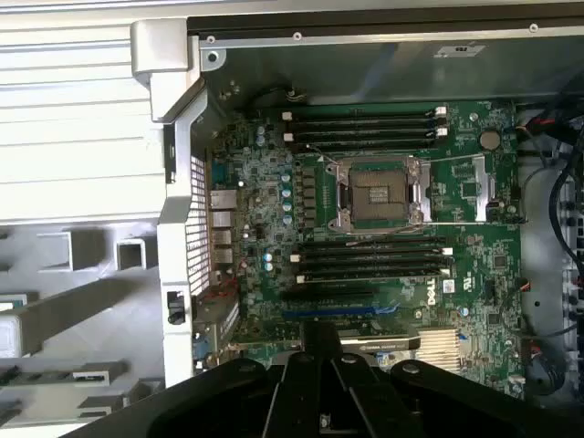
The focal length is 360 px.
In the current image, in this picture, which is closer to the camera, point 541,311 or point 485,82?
point 485,82

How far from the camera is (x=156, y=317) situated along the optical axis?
0.374m

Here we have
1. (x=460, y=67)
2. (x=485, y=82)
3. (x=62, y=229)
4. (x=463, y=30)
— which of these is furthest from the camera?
(x=62, y=229)

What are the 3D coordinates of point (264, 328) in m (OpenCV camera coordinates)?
(-0.025, 0.095, 0.323)

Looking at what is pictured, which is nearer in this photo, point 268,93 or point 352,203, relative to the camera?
point 268,93

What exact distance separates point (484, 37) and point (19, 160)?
43.6 centimetres

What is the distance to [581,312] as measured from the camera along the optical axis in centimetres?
36.0

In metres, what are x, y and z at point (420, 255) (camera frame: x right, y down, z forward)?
(0.128, 0.032, 0.357)

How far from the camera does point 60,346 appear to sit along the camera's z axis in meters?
0.372

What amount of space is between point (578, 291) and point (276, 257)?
0.307 m

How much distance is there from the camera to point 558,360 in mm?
365

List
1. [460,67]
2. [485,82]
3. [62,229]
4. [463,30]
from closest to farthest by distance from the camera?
[463,30] → [460,67] → [485,82] → [62,229]

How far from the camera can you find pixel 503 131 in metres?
0.359

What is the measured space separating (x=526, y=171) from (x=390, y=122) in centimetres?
15.7

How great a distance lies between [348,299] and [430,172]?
5.97 inches

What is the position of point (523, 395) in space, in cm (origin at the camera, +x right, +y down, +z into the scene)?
(23.7, 17.7, 36.3)

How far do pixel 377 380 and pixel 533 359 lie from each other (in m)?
0.361

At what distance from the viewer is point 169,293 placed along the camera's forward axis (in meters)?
0.209

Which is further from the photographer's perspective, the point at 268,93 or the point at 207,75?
the point at 268,93

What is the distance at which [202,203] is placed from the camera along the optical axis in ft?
1.005

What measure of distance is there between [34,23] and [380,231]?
0.423m

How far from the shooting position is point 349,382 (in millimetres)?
93

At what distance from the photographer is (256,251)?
0.359 meters
